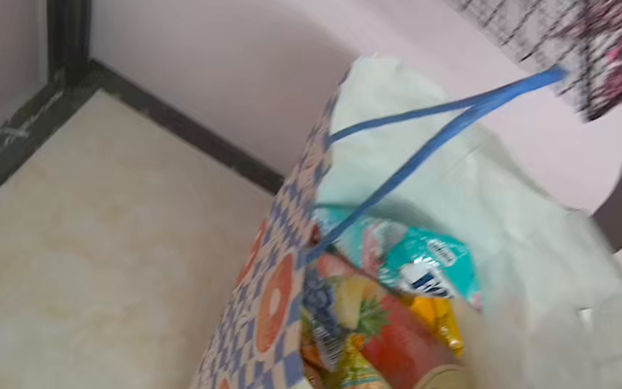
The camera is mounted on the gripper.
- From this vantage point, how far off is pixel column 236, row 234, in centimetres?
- It's about 51.3cm away.
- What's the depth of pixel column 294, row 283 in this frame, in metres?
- Around 0.210m.
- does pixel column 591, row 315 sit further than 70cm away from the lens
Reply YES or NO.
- NO
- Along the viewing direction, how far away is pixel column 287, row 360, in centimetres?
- The camera is 19.2cm from pixel column 287, row 360.
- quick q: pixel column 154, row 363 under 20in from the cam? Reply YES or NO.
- YES
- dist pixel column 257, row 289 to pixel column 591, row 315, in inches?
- It comes to 9.3in.
